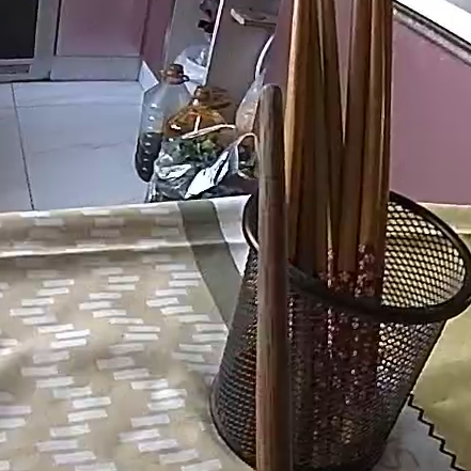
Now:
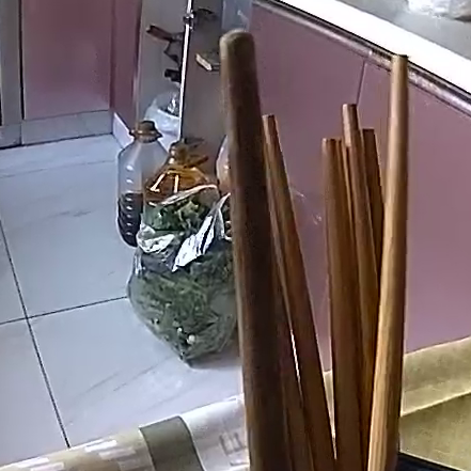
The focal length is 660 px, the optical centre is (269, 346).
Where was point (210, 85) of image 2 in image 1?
[241, 41]
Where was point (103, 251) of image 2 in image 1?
[117, 181]
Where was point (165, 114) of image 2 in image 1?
[193, 64]
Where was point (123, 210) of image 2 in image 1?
[141, 147]
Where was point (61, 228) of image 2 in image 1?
[79, 157]
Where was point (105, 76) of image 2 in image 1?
[138, 25]
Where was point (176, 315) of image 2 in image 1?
hidden
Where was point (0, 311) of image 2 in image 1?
hidden
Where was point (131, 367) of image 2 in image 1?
hidden
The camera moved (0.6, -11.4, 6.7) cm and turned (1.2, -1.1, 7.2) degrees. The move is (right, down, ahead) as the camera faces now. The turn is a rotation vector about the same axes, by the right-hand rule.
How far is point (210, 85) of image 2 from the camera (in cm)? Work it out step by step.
In image 1: (241, 41)
Lens distortion: too large to triangulate
Depth ~ 164.9 cm
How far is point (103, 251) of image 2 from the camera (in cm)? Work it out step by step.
In image 1: (117, 181)
Lens distortion: too large to triangulate
Depth ~ 177.5 cm
